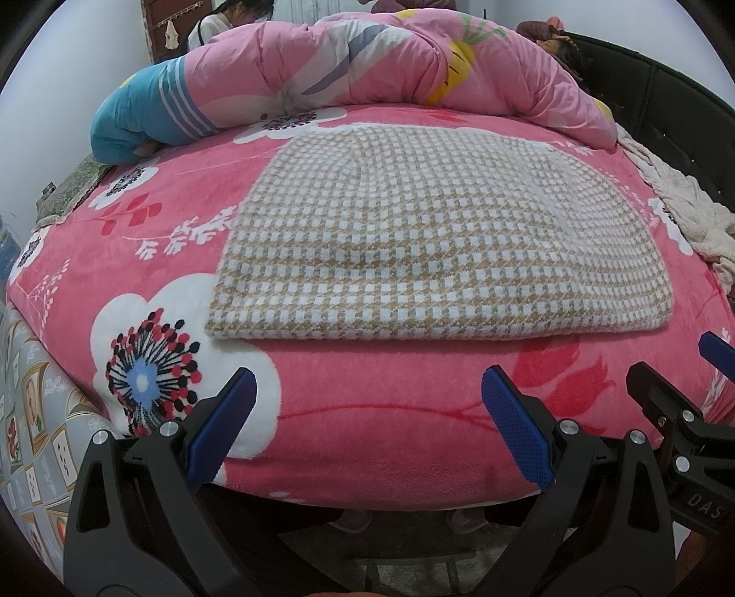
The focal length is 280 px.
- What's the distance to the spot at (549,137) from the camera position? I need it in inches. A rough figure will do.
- Somewhere near 18 in.
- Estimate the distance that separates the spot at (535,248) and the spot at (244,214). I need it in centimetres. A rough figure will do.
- Around 24 cm.
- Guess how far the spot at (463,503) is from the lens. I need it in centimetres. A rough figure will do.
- Roughly 15 cm.
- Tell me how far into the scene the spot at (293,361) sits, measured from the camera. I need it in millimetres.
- I'd say 185 mm.
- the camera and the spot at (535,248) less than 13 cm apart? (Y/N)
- N
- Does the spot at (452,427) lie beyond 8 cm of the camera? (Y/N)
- Y
